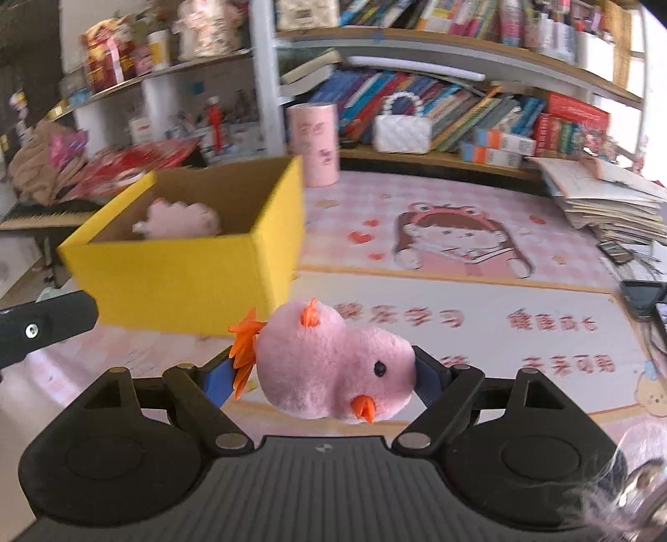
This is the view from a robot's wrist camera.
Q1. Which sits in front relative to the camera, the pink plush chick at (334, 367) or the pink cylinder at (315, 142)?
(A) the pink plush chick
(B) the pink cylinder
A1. A

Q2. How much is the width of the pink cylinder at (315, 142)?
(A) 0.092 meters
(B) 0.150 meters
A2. A

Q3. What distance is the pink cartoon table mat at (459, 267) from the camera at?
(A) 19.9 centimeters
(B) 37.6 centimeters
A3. B

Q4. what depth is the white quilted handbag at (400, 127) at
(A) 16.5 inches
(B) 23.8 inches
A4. B

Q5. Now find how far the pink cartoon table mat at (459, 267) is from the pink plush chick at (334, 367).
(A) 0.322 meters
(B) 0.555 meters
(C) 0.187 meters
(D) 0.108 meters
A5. A

